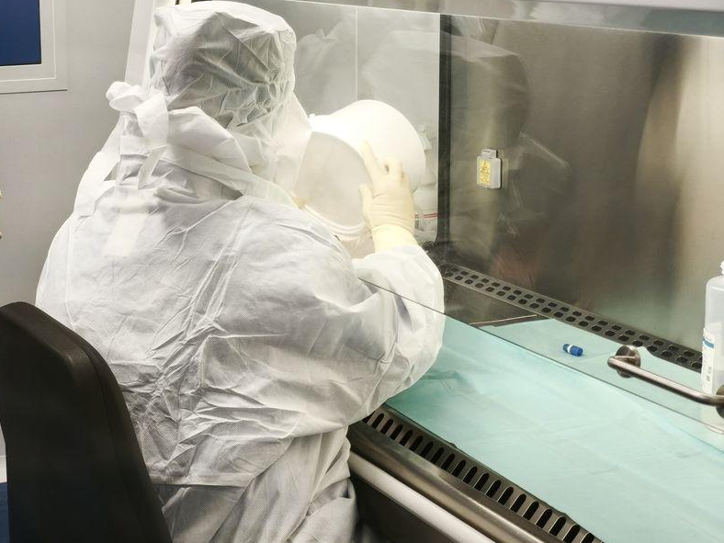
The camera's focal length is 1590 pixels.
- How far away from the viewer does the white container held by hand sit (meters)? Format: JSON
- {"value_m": 2.35}
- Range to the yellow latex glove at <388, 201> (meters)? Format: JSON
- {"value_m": 2.27}
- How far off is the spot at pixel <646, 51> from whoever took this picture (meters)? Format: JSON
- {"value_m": 2.03}
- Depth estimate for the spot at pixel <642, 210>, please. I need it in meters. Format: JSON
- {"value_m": 2.04}
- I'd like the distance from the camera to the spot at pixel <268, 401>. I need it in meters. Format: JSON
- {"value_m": 2.21}
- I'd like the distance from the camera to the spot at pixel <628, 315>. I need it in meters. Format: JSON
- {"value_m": 2.07}
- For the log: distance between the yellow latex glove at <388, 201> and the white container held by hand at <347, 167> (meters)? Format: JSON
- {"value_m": 0.11}
